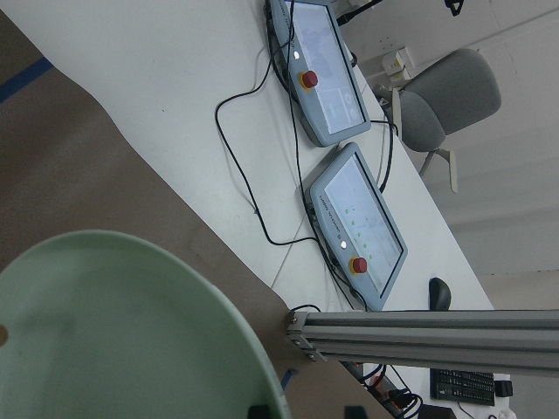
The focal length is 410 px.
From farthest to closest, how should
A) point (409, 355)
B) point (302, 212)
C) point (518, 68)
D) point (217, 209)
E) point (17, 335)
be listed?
point (518, 68) → point (302, 212) → point (217, 209) → point (409, 355) → point (17, 335)

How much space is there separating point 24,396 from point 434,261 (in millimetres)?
1079

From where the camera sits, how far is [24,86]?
0.317 m

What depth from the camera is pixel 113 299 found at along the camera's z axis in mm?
210

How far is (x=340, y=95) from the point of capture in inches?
33.03

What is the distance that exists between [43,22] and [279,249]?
0.436 metres

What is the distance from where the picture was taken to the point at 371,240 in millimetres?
832

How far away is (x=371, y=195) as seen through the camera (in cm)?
86.4

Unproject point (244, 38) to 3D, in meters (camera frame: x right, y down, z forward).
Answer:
(-0.061, -0.293, 0.688)

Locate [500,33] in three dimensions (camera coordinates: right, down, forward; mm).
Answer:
(1049, -847, 1920)

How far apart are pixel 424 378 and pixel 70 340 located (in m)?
0.951

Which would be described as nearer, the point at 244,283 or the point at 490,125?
the point at 244,283

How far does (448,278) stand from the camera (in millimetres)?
1183

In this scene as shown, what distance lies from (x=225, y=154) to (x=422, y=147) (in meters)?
1.380

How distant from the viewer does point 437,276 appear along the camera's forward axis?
1121mm

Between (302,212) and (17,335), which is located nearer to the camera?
(17,335)

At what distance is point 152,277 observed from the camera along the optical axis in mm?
202

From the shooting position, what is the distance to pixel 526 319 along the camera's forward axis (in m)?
0.327

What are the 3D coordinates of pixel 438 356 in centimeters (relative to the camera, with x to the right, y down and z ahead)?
(15.1, 13.8, 38.8)

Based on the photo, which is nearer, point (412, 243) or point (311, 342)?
point (311, 342)

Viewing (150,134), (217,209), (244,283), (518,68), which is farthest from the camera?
(518,68)

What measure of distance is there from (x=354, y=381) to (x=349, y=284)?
237 millimetres

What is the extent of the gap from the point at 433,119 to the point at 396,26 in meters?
0.677
